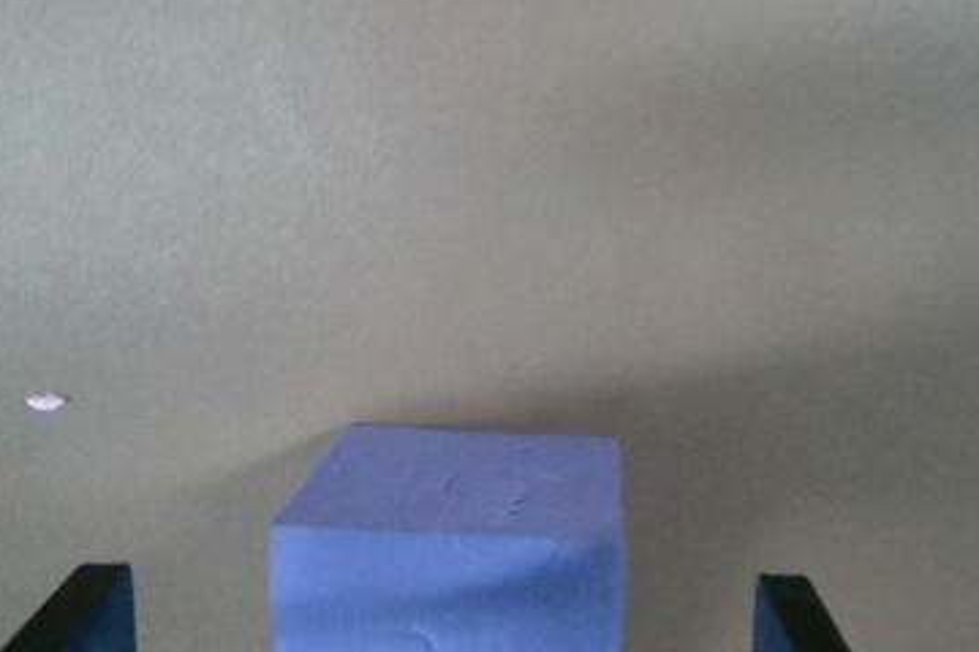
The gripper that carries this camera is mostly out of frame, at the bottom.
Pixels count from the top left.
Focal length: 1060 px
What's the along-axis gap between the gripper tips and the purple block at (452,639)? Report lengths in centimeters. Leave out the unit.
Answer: 0.6
